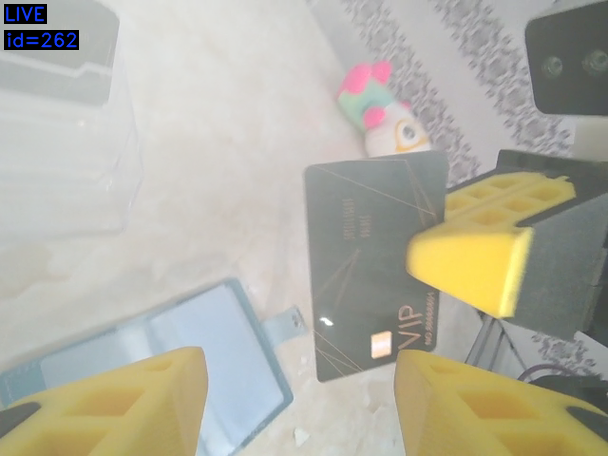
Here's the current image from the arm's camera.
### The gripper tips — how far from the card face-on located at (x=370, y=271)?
53 mm.

